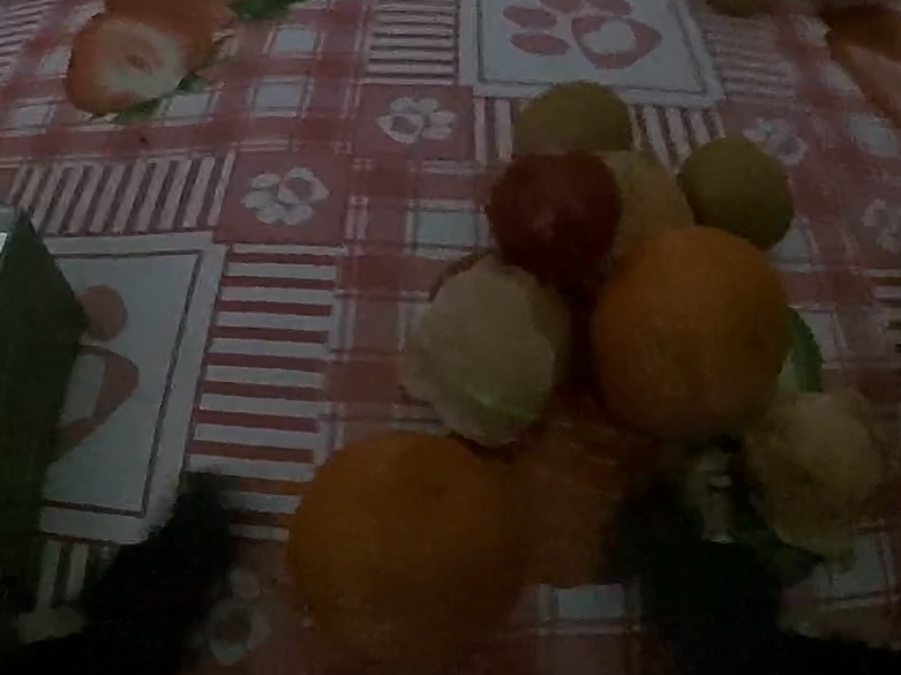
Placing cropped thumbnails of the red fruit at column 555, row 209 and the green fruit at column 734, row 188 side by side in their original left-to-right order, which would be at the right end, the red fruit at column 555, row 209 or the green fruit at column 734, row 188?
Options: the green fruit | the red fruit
the green fruit
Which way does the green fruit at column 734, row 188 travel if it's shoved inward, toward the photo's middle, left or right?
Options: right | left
left
